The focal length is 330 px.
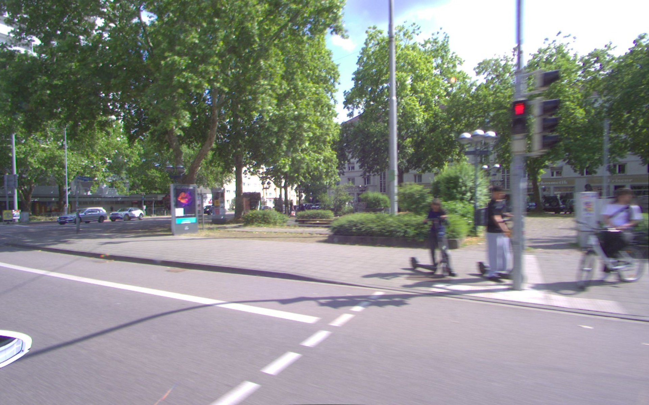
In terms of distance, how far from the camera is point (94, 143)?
45.5 metres

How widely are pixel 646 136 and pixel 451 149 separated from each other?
890 inches

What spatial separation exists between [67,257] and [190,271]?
5993mm

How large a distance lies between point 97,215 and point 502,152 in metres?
41.9

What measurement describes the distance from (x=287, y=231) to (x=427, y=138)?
1140 inches

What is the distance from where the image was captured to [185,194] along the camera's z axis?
1629 cm

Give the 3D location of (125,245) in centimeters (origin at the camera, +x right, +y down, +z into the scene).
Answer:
(-773, 137, 1286)

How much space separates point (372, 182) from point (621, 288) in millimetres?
62119

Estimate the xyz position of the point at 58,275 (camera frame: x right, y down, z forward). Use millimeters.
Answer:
(-6493, 1568, 8105)

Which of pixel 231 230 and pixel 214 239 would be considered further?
pixel 231 230

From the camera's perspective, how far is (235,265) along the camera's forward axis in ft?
27.9

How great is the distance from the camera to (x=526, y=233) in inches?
226

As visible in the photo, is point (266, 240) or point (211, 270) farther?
point (266, 240)

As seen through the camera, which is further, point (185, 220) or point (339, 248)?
point (185, 220)

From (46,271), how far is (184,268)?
11.2ft

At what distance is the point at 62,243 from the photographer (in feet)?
46.3

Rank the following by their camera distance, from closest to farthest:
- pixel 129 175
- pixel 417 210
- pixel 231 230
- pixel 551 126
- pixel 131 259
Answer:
pixel 551 126
pixel 131 259
pixel 417 210
pixel 231 230
pixel 129 175

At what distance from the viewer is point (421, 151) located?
44.1 metres

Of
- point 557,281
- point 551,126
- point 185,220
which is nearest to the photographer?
point 551,126

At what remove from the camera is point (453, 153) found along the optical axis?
41741mm

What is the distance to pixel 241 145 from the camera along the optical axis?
30796 mm

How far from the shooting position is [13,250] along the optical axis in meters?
13.0

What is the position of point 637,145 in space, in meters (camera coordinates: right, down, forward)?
(32.54, -6.32, 34.54)
